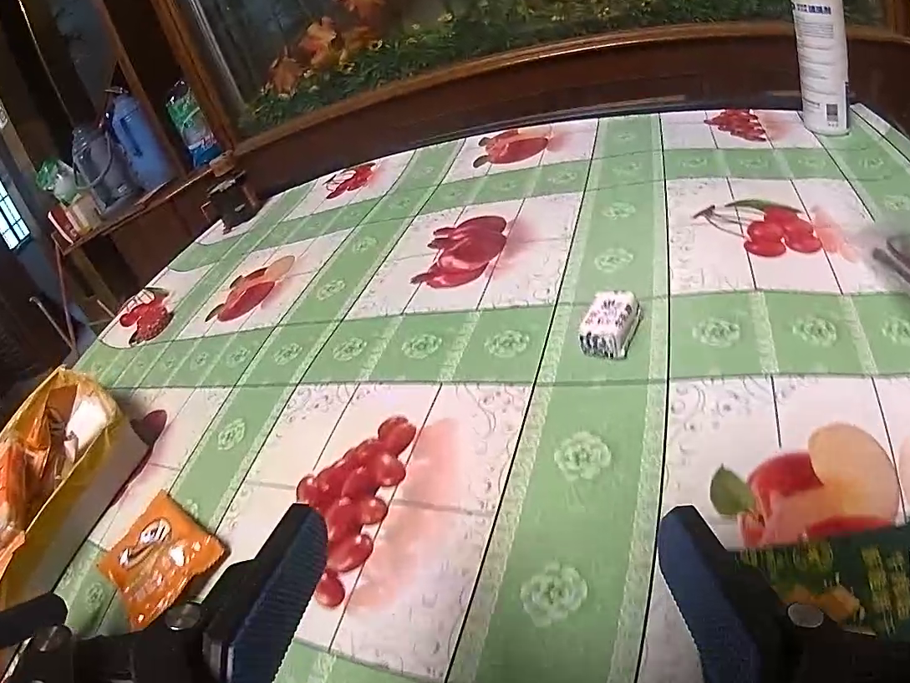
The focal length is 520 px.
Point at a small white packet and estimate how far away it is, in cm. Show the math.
Location: (611, 321)
Edge pixels: (585, 313), (633, 333)
Size in the image = sqrt((633 - 585)**2 + (333 - 313)**2) = 52 px
True size ~ 2.4 cm
Distance from the camera = focal length * true size / size in the image = 520 * 2.4 / 52 = 24.0 cm
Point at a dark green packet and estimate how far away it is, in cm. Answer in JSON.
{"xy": [861, 576], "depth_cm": 11.9}
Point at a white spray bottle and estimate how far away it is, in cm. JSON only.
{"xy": [821, 41], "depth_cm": 28.3}
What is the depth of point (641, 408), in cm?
20.6
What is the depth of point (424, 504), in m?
0.202
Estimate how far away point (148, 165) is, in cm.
133.2
